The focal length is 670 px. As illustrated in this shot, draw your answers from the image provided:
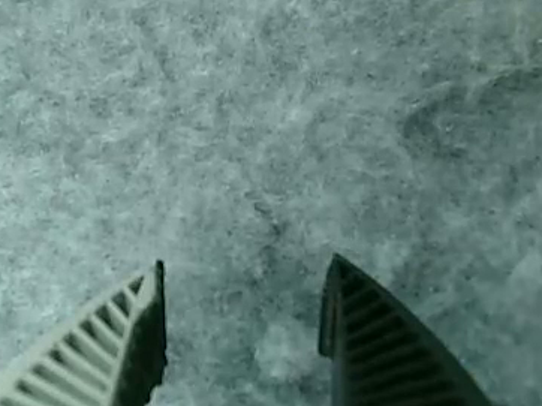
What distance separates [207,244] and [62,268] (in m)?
0.031

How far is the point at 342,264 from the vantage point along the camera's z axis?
130 mm

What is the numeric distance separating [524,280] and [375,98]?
4.9 centimetres

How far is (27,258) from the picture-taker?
143 mm

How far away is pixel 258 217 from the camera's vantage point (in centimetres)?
14.4

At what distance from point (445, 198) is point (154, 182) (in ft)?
0.204

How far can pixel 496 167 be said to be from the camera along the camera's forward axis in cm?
14.6

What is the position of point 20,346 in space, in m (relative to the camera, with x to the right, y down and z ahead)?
(-0.052, 0.030, 0.139)

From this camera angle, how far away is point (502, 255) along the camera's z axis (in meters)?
0.142

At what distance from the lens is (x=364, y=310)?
11.8 centimetres

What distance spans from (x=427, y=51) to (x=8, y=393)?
110mm

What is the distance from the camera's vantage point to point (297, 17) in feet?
0.505

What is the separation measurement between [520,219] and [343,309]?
0.049 meters

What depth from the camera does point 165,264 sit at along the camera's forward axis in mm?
142

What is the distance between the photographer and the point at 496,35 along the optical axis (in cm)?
15.3

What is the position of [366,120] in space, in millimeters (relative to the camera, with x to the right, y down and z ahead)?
(21, -18, 148)

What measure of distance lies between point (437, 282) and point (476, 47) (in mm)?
53

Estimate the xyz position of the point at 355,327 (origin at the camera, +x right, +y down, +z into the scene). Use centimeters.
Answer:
(1.4, 2.1, 11.5)
